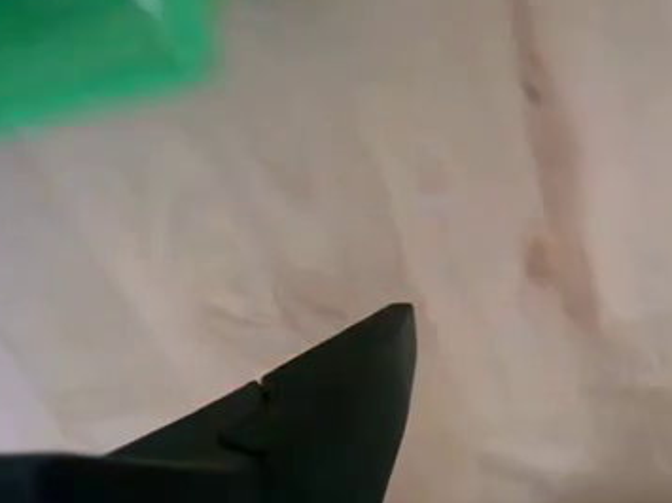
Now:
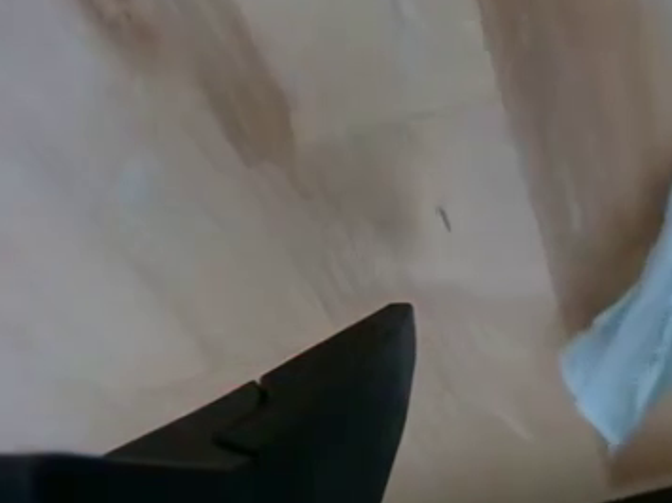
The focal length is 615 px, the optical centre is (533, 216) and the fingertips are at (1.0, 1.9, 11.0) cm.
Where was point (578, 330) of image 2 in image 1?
out of view
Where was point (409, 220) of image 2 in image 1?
[644, 358]
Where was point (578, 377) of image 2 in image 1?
out of view
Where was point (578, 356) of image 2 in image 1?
out of view
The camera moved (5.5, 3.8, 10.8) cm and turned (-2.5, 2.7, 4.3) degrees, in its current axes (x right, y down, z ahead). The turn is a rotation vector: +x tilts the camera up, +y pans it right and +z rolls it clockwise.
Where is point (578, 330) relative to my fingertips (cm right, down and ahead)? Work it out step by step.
Match in image 1: out of view, so can't triangulate
Depth ~ 13.3 cm
Right of the camera = (x - centre x) * depth / focal length = (578 - 533) * 13.3 / 615 = 1.0 cm
Down from the camera = (y - centre y) * depth / focal length = (330 - 216) * 13.3 / 615 = 2.5 cm
Offset = (right, down, depth) - fingertips = (1.0, 2.5, 13.3) - (1.0, 1.9, 11.0) = (0.0, 0.6, 2.3) cm
Between the fingers? no
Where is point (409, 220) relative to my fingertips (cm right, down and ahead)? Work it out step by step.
Match in image 1: (644, 358)
Lens distortion: small
Without the rotation = (644, 358) rotated by (2.5, -2.7, -4.3) degrees = (623, 322)
Shift in x = 623 - 409 = 214 px
Pixels from centre = 623 - 533 = 90 px
Depth = (focal length * move right - pixels from centre * move ahead) / shift = (615 * 5.5 - 90 * 10.8) / 214 = (3382.5 - 972) / 214 = 2410.5 / 214 = 11.3 cm
Right of the camera = (x - centre x) * depth / focal length = (409 - 533) * 11.3 / 615 = -2.3 cm
Down from the camera = (y - centre y) * depth / focal length = (220 - 216) * 11.3 / 615 = 0.1 cm
Offset = (right, down, depth) - fingertips = (-2.3, 0.1, 11.3) - (1.0, 1.9, 11.0) = (-3.3, -1.8, 0.3) cm
Between the fingers? maybe
